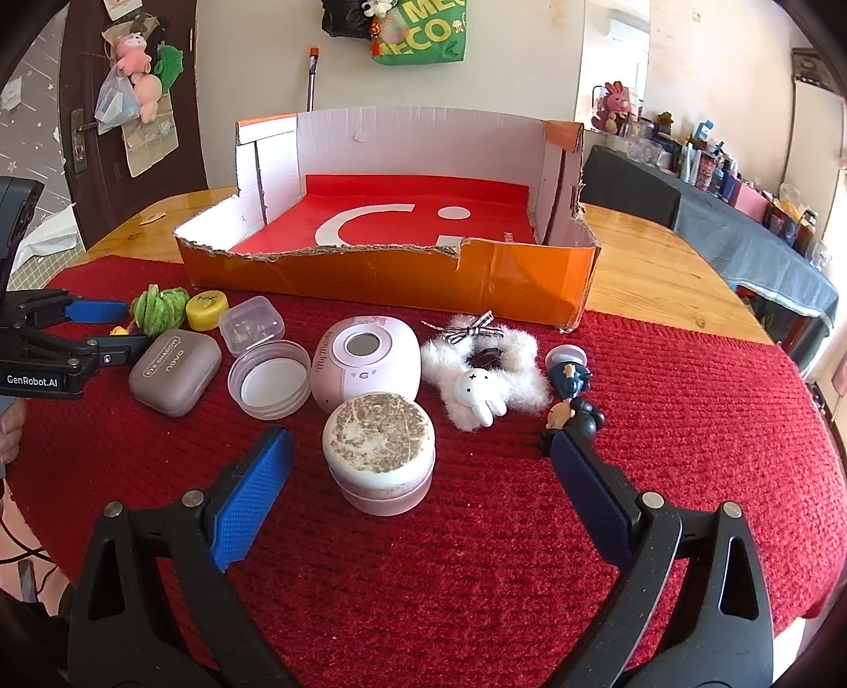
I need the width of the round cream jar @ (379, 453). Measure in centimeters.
Approximately 3.4 cm.

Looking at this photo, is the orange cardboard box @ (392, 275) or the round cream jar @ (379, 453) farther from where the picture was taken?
My answer is the orange cardboard box.

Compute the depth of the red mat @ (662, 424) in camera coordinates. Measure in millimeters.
128 mm from the camera.

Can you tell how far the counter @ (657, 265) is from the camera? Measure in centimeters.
Approximately 26.9 cm.

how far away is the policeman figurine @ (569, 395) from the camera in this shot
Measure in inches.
About 5.3 in from the camera.

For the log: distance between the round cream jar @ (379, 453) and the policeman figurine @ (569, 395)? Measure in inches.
Roughly 3.6 in in a straight line.

